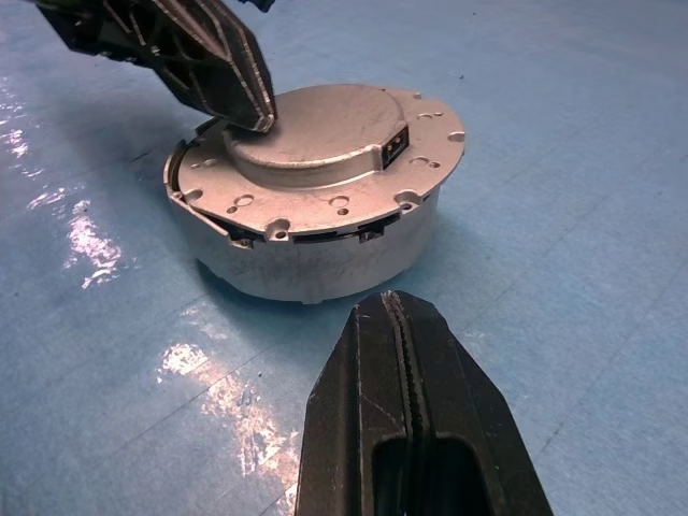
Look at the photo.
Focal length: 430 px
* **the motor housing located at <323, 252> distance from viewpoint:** 12.3cm
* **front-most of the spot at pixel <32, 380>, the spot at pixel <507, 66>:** the spot at pixel <32, 380>
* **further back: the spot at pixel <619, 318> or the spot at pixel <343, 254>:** the spot at pixel <619, 318>
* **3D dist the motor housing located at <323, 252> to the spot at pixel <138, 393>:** 7.0cm
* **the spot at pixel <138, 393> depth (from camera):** 12.7cm
